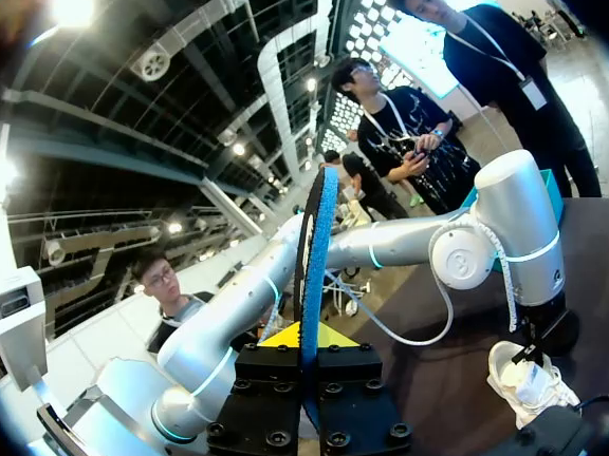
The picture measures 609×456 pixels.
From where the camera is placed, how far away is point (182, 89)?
134.37 inches

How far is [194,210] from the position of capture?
21.132 feet

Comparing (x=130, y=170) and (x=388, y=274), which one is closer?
(x=388, y=274)

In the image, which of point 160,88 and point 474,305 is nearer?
point 474,305

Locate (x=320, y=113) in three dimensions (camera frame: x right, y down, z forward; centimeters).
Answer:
(54.5, -399.8, 701.3)

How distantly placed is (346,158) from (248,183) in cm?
540.8

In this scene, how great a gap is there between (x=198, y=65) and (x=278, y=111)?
2956 millimetres

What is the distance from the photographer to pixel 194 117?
14.458 ft

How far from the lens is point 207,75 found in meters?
3.47

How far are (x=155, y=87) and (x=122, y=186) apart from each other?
2226 mm

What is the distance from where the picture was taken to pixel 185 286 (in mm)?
4120

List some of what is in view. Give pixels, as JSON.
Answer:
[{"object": "insole", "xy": [315, 247]}]

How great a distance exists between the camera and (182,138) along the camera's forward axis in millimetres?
4670

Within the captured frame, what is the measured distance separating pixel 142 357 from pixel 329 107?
8.11 metres

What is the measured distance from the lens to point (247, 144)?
21.032ft

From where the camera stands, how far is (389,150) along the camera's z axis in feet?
3.13

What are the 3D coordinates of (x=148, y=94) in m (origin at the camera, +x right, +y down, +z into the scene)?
(-2.921, -2.564, 2.842)

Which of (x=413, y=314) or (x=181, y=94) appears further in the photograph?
(x=181, y=94)
